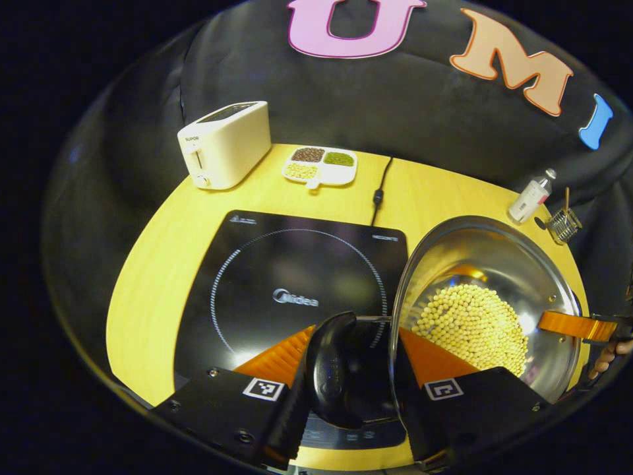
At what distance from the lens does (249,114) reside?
1.125 feet

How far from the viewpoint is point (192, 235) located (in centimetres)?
32.7

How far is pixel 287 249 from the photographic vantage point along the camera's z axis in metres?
0.259

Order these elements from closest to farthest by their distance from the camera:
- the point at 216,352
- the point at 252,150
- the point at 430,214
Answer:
the point at 216,352 < the point at 430,214 < the point at 252,150

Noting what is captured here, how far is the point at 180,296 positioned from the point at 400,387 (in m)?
0.309

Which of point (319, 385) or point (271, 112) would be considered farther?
point (271, 112)

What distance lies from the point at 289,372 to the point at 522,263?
9.83 inches

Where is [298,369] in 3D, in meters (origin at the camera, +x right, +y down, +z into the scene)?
(-0.012, 0.070, 0.081)

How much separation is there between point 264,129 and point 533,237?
28.90 inches

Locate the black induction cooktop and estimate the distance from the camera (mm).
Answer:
[263,277], 233 mm

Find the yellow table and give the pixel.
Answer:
(157, 245)

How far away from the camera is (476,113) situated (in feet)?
0.945

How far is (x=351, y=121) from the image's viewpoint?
425 millimetres

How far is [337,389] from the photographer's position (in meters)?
0.071

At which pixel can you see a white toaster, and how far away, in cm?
[223,145], 31.6 cm

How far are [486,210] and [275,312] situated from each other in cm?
49.5

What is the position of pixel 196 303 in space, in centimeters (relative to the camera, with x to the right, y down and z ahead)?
(-14.7, 8.6, 21.0)

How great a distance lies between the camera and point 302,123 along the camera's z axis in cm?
45.6

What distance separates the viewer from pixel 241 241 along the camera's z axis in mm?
268

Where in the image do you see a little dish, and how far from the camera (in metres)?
(320, 165), 0.431 metres

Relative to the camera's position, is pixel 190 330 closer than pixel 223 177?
Yes
